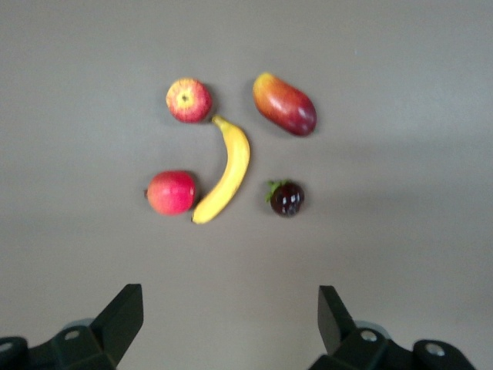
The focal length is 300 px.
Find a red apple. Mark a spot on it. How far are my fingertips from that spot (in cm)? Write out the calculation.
Where the fingertips would meet: pixel (230, 301), depth ≈ 16.4 cm
Red apple: pixel (170, 193), depth ≈ 48.5 cm
Ahead = object depth - fingertip depth = 48.5 - 16.4 = 32.1 cm
Right of the fingertips ≈ -11.7 cm
Down from the fingertips ≈ -5.4 cm
Straight-line distance = √(ahead² + right² + down²) = √(32.1² + (-11.7)² + (-5.4)²) = 34.6 cm
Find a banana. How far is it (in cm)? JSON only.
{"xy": [214, 202], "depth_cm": 51.4}
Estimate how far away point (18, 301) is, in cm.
61.0
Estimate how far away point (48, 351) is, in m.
0.101
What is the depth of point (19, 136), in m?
0.548
